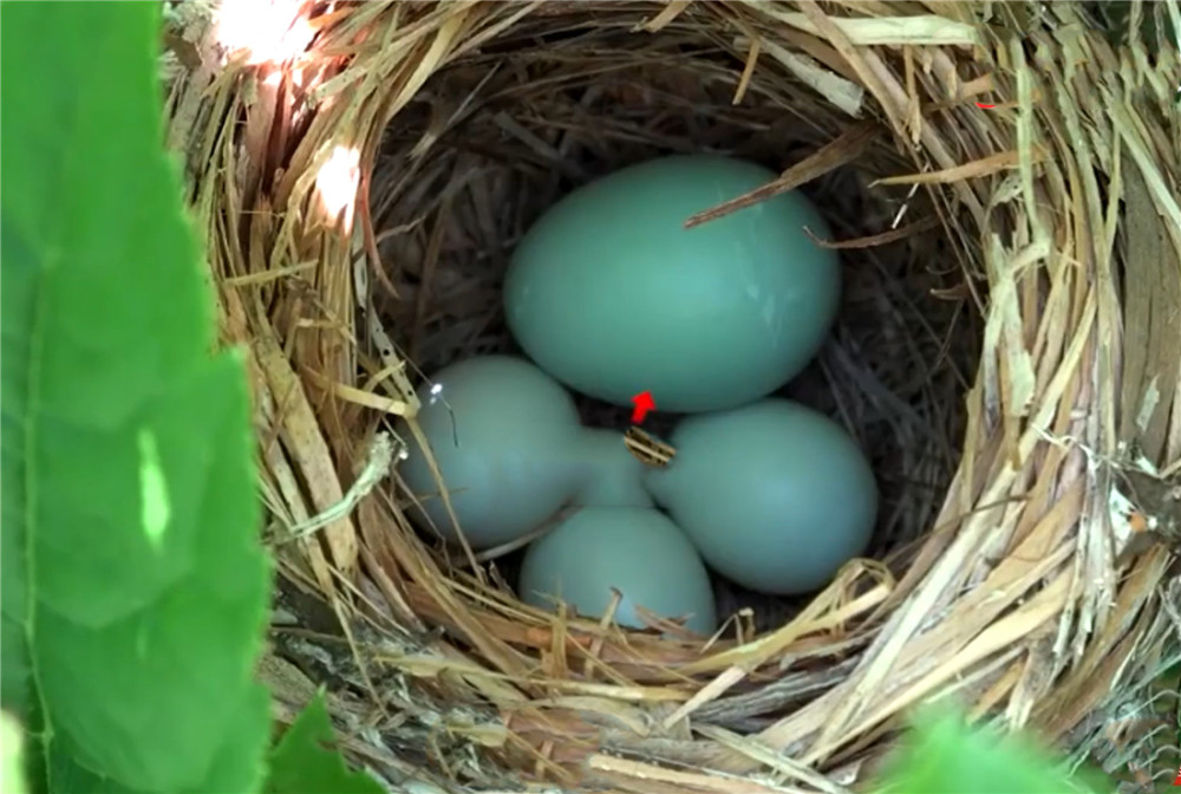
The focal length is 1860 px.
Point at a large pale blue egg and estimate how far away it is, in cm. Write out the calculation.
Position in the image: (674, 287)
Endpoints: (504, 292), (837, 280)
Apparent size = √((837 - 504)² + (292 - 280)²) = 333 px
Real size ≈ 3.3 cm
Distance = focal length × real size / apparent size = 1860 × 3.3 / 333 = 18.4 cm
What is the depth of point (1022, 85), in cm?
16.0
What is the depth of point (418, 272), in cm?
19.6
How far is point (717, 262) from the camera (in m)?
0.181
